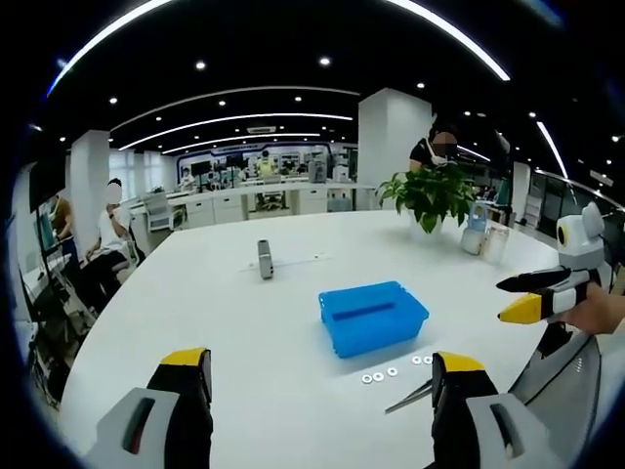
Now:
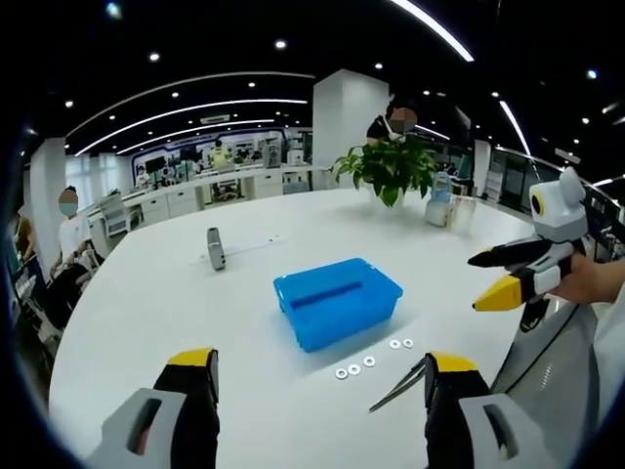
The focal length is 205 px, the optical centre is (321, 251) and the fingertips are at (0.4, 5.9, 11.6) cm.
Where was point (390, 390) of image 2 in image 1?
[406, 396]
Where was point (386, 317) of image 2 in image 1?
[412, 335]
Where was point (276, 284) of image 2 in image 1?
[320, 298]
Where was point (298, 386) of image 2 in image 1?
[329, 386]
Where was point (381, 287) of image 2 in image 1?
[411, 309]
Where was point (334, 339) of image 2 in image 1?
[366, 349]
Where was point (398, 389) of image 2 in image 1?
[414, 396]
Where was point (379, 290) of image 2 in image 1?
[409, 312]
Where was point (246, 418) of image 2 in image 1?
[278, 410]
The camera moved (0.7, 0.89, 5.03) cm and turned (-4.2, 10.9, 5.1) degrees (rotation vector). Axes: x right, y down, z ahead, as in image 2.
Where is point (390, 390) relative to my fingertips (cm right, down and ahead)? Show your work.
Same point in image 1: (406, 396)
Lens distortion: too large to triangulate
Depth ≈ 19.8 cm
Right of the camera ≈ 8.4 cm
Down from the camera ≈ 17.0 cm
From the fingertips = (right, down, depth) - fingertips = (8.4, 17.0, 19.8) - (0.4, 5.9, 11.6) = (8.0, 11.1, 8.2) cm
Between the fingers? no
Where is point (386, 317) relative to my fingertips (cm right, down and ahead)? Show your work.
Same point in image 1: (412, 335)
Lens distortion: too large to triangulate
Depth ≈ 30.5 cm
Right of the camera ≈ 10.3 cm
Down from the camera ≈ 10.5 cm
From the fingertips = (right, down, depth) - fingertips = (10.3, 10.5, 30.5) - (0.4, 5.9, 11.6) = (9.9, 4.6, 18.9) cm
Between the fingers? no
